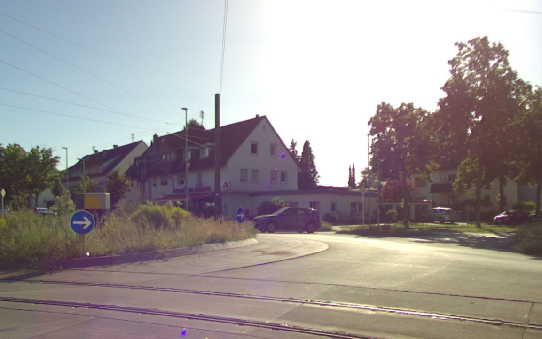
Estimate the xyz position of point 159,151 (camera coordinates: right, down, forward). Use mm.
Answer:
(-13957, -2164, 58385)

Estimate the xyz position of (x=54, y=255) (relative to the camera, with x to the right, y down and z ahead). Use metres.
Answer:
(-5.14, 1.99, 10.84)

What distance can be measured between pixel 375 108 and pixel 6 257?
128 feet

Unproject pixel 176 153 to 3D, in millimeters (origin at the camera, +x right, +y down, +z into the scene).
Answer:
(-11395, -1866, 56097)

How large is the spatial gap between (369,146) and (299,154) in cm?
2883

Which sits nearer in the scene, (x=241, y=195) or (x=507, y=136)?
(x=507, y=136)

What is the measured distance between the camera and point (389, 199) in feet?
209

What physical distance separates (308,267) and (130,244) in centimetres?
474

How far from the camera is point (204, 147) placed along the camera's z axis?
49.8 m

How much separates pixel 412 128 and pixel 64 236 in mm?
34876

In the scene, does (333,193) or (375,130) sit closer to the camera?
(375,130)

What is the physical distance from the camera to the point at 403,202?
175ft

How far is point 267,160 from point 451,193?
101 feet

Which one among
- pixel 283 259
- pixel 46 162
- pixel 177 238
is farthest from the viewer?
pixel 46 162

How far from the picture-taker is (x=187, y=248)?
12.3 m

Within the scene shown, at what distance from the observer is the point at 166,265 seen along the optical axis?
1015cm

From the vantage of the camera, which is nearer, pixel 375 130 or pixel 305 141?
pixel 375 130

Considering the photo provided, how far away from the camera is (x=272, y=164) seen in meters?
49.5

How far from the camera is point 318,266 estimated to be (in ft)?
33.2

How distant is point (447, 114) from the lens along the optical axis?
113 feet

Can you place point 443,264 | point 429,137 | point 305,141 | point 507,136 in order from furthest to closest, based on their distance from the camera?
point 305,141 > point 429,137 > point 507,136 > point 443,264

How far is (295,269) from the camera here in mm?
9630

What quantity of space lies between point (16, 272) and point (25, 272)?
202 millimetres
